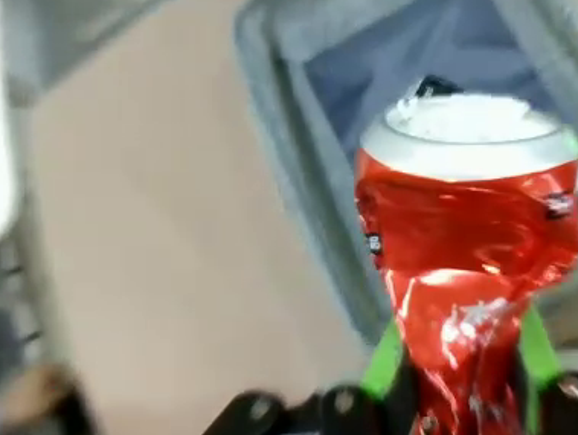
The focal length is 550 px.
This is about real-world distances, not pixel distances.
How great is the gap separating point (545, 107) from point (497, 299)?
300 millimetres

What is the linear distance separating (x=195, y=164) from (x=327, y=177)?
13.7 centimetres

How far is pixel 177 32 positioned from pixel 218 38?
0.053 m

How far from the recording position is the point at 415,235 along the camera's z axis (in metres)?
0.124

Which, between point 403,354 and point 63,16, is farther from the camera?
point 63,16

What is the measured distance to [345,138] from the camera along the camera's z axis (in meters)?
0.428

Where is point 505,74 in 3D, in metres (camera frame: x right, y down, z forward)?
(0.160, -0.107, 0.381)

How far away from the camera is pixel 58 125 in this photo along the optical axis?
586mm

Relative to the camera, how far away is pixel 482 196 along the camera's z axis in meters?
0.116

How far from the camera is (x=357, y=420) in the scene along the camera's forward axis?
10.6cm

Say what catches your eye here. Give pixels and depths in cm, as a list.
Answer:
- red can (468, 241): 12.0 cm
- basket (278, 67): 42.9 cm

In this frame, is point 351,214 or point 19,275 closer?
point 351,214

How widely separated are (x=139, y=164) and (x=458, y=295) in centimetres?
45.0

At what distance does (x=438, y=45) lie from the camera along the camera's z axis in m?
0.403

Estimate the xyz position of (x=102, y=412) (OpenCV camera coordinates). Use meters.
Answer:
(-0.193, 0.198, 0.521)

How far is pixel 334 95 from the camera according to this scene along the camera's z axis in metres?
0.436

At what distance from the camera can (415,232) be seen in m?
0.124

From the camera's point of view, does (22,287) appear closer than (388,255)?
No
